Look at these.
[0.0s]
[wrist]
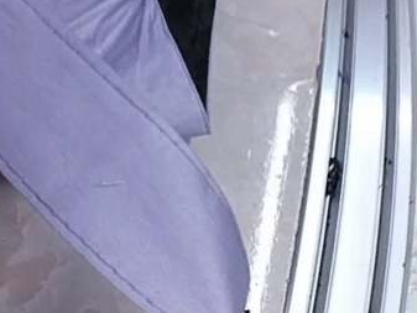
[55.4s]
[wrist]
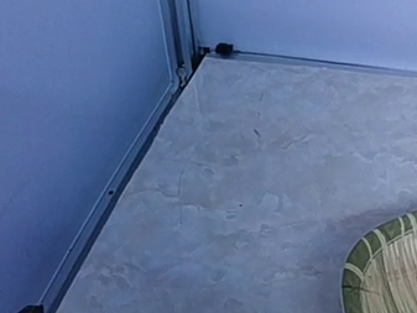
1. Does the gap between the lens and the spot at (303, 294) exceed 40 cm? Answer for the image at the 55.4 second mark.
no
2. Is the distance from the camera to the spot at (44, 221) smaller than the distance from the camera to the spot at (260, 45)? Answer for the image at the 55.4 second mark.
yes
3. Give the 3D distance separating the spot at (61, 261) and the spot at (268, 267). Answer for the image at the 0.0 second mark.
Approximately 8.9 cm.
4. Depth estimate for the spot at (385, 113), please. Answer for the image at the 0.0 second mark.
About 22.3 cm.
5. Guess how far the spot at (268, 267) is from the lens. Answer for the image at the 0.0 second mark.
Approximately 18.8 cm.
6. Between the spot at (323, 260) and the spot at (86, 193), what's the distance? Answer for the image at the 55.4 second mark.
Around 20.4 cm, point to point.
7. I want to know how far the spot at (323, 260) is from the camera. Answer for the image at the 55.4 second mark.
About 28.2 cm from the camera.
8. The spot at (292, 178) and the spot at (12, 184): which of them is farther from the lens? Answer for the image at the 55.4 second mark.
The spot at (292, 178) lies farther out.
